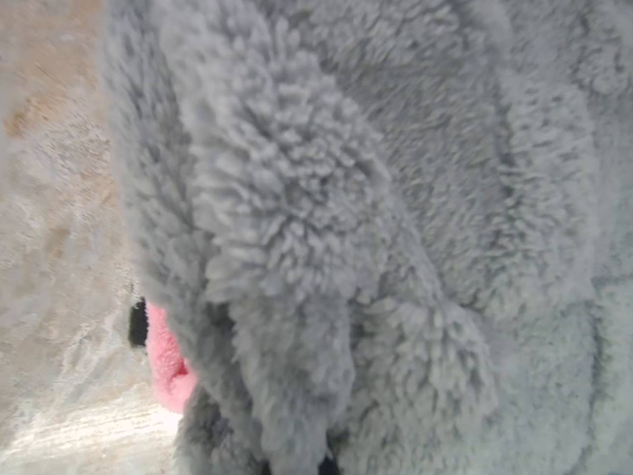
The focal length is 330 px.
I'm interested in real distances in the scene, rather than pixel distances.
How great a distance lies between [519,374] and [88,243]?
21.7 centimetres

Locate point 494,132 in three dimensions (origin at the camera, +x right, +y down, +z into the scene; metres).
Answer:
(0.045, -0.024, 0.084)

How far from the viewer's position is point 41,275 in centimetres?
18.5

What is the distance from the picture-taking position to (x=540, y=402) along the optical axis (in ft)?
0.339

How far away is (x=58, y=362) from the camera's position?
0.623 feet

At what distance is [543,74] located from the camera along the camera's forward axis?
9.0 centimetres

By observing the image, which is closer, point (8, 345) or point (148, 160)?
point (148, 160)

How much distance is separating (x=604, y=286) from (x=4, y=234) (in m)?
0.280

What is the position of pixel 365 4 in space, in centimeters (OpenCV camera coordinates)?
(1.0, -4.5, 7.0)

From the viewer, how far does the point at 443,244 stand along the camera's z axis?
0.085 meters

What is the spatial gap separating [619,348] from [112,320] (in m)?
0.243

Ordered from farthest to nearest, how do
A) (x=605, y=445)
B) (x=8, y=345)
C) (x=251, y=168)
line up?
1. (x=8, y=345)
2. (x=605, y=445)
3. (x=251, y=168)

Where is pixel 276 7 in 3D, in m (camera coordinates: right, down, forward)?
(-0.008, -0.043, 0.066)

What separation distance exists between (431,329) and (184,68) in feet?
0.240

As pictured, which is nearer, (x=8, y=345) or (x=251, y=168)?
(x=251, y=168)

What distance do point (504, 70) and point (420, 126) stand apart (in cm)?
2.7

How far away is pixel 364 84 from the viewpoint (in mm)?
73

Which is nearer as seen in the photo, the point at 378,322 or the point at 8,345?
the point at 378,322

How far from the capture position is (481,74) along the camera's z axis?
3.20 inches

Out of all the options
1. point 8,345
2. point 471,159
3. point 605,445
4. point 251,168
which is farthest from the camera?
point 8,345

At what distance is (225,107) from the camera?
60 millimetres

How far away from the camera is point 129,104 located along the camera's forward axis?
0.207 feet
